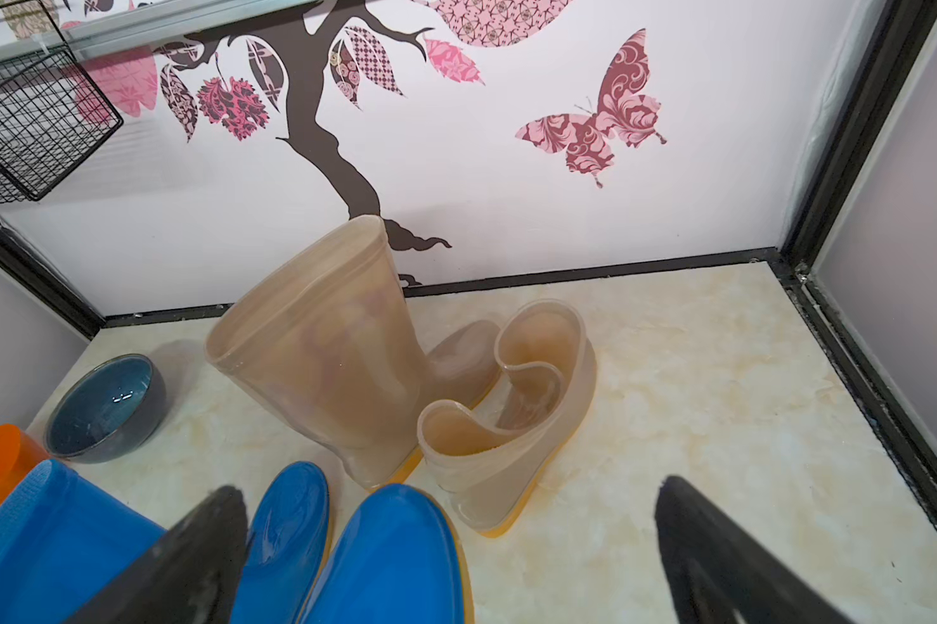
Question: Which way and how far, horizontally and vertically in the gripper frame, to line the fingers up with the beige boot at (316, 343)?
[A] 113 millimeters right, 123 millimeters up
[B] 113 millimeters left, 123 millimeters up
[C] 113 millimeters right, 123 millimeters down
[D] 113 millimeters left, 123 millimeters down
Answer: D

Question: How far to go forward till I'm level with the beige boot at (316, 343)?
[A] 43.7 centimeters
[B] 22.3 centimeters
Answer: B

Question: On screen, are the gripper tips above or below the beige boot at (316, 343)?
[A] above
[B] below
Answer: B

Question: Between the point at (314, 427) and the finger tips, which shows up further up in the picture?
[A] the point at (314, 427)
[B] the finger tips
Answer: A

